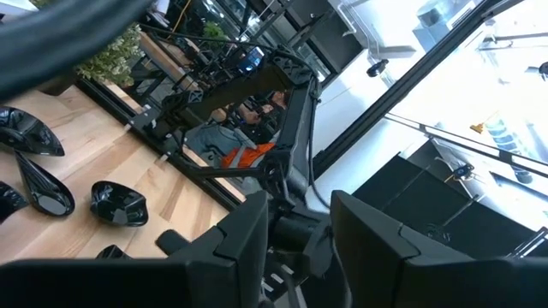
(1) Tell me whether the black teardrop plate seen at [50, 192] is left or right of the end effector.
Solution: left
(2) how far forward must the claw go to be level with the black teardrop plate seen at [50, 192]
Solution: 20.8 centimetres
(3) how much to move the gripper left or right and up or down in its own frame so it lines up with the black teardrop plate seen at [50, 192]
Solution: left: 29.2 centimetres, down: 10.3 centimetres
